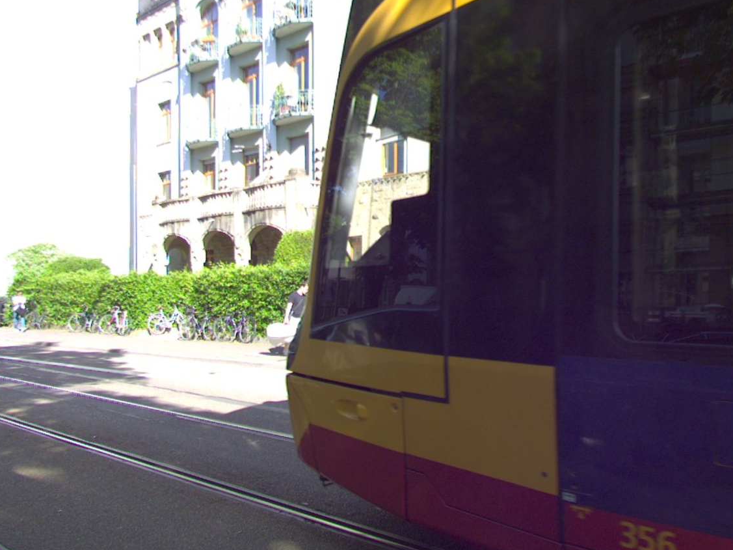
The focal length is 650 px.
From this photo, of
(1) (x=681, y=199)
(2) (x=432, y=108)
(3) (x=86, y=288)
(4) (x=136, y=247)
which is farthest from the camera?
(4) (x=136, y=247)

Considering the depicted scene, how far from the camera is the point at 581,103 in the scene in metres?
2.52

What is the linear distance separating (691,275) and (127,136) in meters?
41.8

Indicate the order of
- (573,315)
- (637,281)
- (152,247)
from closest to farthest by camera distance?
(637,281), (573,315), (152,247)

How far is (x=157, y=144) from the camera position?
3354 centimetres

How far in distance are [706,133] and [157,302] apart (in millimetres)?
22097

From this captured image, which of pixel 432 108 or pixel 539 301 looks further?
pixel 432 108

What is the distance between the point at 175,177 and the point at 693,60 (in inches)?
1253

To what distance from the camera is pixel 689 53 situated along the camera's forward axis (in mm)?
2224

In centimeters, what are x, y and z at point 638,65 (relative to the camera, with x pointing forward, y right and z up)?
(232, 100, 75)

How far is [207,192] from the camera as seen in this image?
27355 millimetres

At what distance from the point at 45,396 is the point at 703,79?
32.7 feet

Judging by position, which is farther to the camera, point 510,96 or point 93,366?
point 93,366

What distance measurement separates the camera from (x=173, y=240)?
28.9 m

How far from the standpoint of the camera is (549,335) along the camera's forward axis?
2676mm

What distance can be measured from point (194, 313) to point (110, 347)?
97.9 inches

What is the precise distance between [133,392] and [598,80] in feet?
29.9

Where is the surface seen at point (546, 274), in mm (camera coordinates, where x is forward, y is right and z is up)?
(2655, 749, 2)

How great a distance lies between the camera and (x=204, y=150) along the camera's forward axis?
97.7 feet

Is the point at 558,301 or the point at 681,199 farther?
the point at 558,301

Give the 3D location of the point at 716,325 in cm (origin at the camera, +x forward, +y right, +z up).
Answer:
(208, 116, -16)

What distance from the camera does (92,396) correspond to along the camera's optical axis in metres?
9.85

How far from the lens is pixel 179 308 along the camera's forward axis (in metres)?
23.4
